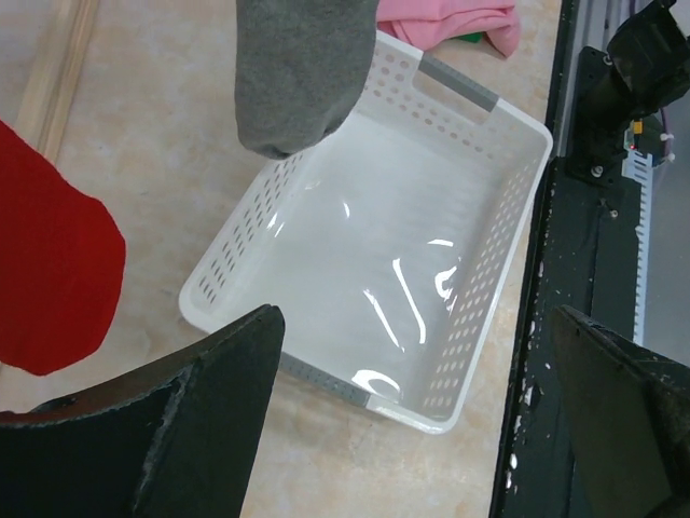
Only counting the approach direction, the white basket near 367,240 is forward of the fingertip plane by 22 cm.
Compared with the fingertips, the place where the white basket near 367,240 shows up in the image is higher.
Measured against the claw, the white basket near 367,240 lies left.
